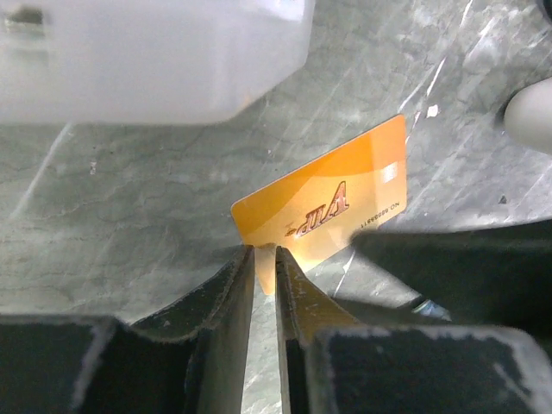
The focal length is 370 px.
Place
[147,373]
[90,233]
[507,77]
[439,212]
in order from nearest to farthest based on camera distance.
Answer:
[147,373], [90,233], [507,77], [439,212]

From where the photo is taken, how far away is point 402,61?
147 mm

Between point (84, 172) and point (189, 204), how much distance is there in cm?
3.4

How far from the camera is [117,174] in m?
0.112

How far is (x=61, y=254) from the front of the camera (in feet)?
0.373

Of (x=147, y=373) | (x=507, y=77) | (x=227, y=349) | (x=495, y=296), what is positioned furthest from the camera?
(x=507, y=77)

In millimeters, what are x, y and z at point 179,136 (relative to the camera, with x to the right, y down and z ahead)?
(-30, -22, 116)

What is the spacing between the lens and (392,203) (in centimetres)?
18.5

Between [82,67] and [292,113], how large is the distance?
2.64 inches

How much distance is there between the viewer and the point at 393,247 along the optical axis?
6.55 inches

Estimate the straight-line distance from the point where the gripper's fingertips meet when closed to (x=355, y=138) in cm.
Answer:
6.0

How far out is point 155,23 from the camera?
9.7 centimetres

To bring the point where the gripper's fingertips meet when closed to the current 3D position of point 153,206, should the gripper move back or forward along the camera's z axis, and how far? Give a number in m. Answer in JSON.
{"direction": "back", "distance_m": 0.027}

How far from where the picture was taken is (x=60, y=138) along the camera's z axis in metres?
0.100

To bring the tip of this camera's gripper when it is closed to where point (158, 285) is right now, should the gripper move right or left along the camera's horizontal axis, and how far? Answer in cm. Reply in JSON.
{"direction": "left", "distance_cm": 3.8}

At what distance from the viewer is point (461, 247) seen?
150 mm

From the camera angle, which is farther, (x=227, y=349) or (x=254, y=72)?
(x=254, y=72)

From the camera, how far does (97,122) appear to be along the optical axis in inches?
4.02

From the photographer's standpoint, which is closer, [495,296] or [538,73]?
[495,296]

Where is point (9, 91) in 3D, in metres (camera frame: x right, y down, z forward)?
(-0.064, -0.028, 0.089)

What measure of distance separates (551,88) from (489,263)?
0.097 m

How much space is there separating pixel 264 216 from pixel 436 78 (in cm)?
9.6

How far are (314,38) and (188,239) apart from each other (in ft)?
0.268

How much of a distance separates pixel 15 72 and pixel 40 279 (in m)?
0.061

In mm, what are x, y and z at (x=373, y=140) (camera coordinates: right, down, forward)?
(41, -28, 158)

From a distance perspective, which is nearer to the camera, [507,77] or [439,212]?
[507,77]

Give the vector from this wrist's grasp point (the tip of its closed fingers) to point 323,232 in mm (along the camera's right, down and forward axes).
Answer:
(27, -7, 20)
